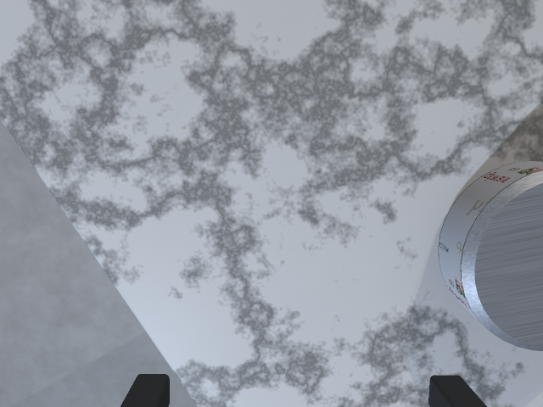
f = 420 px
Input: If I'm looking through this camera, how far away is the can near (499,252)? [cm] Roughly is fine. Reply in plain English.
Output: 18 cm or so.
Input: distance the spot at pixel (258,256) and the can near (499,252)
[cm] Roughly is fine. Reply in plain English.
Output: Close to 11 cm.
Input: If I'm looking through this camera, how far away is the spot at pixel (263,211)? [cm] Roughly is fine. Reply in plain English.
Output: 21 cm.
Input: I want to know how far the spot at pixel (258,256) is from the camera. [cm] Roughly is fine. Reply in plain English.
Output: Looks like 22 cm.
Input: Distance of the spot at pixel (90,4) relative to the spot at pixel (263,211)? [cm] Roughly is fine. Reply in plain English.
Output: Looks like 13 cm.
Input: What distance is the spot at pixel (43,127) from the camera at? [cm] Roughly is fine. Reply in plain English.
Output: It's roughly 21 cm from the lens.
